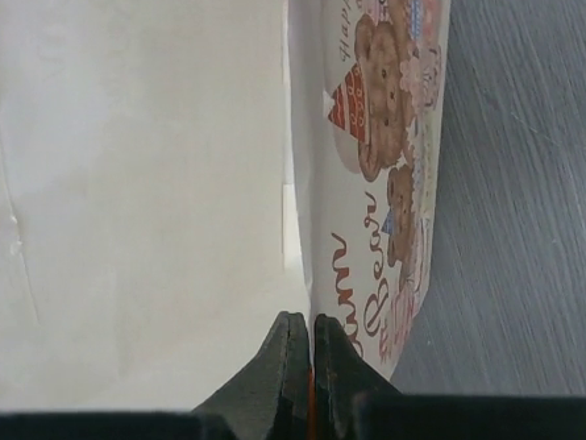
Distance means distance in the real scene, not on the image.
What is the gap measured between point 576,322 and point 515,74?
6.43 inches

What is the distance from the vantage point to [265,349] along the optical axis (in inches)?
4.32

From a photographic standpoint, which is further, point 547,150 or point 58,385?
point 58,385

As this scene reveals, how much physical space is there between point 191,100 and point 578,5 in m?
0.261

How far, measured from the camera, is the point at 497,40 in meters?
0.326

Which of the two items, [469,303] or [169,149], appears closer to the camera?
[469,303]

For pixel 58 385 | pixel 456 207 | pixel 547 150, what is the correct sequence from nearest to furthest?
pixel 547 150 < pixel 456 207 < pixel 58 385

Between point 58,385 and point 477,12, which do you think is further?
point 58,385

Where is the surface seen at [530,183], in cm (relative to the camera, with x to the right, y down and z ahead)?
(15.2, -2.3, 32.6)

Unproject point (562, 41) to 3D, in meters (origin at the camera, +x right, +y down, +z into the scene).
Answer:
(0.162, -0.107, 0.309)

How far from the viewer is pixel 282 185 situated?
401 millimetres

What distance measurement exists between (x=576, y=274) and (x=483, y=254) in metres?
0.058

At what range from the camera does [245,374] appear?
9.5 cm

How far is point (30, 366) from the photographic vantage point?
39.6 centimetres

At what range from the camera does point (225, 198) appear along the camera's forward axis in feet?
1.308

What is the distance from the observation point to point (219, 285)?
40.1 centimetres

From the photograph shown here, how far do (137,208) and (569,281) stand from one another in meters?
0.308

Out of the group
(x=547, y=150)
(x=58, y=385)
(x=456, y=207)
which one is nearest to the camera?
(x=547, y=150)

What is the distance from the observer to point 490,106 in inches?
13.05

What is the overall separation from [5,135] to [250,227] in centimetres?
19.1

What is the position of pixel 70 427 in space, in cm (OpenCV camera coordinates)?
(-1.5, 1.4, 3.4)

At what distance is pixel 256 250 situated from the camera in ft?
1.320

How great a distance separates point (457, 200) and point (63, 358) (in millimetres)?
314
